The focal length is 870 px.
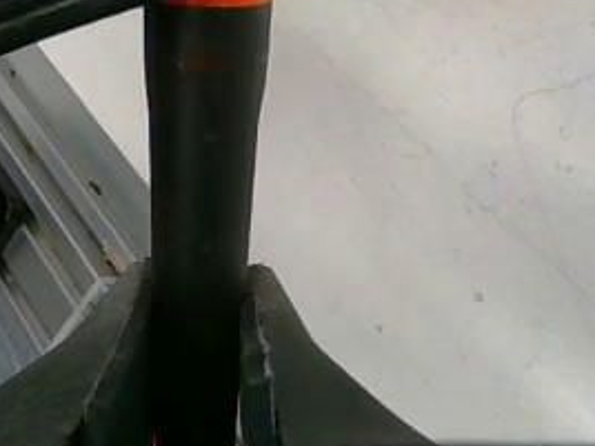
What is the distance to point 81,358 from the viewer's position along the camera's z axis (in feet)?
0.328

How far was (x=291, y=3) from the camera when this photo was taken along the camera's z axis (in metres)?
0.344

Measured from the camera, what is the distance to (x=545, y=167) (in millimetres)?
281

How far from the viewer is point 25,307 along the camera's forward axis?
1.370ft

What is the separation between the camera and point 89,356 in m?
0.101

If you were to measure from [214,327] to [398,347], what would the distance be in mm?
187

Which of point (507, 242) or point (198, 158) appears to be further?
point (507, 242)

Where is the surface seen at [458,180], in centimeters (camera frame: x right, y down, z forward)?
(5.4, -1.4, 29.7)

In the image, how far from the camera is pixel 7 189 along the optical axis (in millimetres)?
428

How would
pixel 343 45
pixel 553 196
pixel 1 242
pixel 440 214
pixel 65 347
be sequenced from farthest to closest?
pixel 1 242, pixel 343 45, pixel 440 214, pixel 553 196, pixel 65 347

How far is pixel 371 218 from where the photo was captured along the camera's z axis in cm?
31.4

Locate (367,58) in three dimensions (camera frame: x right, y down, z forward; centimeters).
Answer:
(2.5, -6.1, 32.2)

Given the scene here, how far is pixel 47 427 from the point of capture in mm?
80

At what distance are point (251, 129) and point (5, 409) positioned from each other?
0.049 meters

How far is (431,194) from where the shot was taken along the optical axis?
301 millimetres

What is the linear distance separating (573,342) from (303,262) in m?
0.102

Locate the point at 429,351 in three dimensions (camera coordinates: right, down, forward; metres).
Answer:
(0.044, 0.043, 0.296)

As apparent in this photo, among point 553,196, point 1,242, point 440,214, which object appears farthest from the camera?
point 1,242

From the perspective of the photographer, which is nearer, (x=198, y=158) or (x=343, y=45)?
(x=198, y=158)

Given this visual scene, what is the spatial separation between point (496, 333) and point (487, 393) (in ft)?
0.063

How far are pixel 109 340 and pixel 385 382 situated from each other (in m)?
0.208

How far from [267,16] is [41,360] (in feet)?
0.167

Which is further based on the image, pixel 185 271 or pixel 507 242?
pixel 507 242
